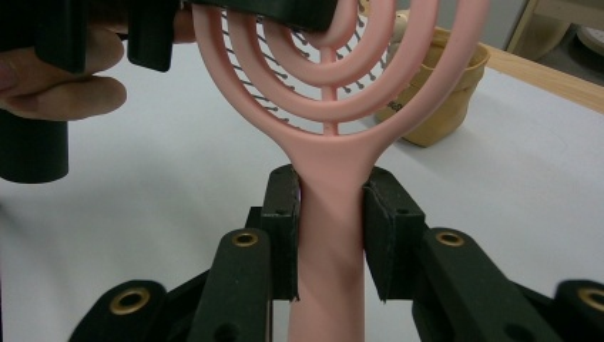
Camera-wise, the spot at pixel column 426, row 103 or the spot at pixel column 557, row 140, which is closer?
spot at pixel column 426, row 103
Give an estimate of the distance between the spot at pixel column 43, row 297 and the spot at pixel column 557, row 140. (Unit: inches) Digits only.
16.7
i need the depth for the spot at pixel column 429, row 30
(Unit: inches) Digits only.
2.9
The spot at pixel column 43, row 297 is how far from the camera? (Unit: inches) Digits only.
7.9
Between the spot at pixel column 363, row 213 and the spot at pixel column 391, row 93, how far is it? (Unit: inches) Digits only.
1.4
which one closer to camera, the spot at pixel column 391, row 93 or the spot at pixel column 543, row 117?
spot at pixel column 391, row 93
